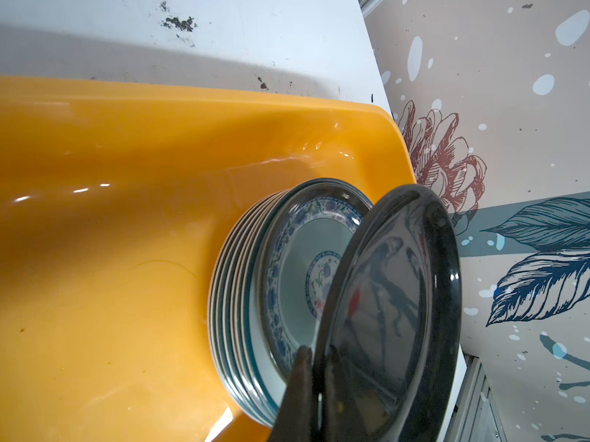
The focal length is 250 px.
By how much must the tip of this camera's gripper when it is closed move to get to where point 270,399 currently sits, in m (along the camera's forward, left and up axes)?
(0.054, 0.022, -0.049)

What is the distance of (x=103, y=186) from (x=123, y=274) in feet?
0.169

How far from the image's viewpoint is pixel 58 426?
0.138 m

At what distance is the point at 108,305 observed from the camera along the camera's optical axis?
15.6 centimetres

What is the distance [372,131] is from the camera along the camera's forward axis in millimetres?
275

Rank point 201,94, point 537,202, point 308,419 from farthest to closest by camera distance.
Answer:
point 537,202, point 201,94, point 308,419

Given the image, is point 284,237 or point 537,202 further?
point 537,202

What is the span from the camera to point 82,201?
0.154m

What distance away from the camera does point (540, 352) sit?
1.362 ft

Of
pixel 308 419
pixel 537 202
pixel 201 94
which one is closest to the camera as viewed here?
pixel 308 419

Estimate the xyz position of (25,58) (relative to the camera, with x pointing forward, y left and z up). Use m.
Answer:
(0.153, 0.152, 0.087)

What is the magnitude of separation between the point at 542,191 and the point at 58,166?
0.539 m

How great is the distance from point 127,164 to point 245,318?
11.1 centimetres

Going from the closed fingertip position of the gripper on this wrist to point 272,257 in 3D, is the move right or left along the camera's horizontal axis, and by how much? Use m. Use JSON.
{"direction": "left", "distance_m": 0.022}

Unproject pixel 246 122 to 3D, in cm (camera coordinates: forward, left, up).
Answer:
(17.1, 3.2, 6.3)

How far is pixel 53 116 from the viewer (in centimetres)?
10.5

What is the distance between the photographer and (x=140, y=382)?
0.524ft

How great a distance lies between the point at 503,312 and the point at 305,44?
1.796 feet

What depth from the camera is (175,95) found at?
0.415 ft

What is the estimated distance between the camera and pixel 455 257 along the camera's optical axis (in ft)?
0.537

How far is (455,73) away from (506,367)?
536 millimetres

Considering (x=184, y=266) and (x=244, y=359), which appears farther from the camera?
(x=184, y=266)

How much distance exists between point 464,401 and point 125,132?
0.617 metres

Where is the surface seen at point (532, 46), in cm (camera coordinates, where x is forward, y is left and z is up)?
(31.3, -33.0, 22.7)

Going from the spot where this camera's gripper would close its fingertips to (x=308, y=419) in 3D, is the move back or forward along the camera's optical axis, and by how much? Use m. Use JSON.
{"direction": "back", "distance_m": 0.032}

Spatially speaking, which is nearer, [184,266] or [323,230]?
[184,266]

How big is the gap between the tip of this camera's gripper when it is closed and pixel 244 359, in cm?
6.9
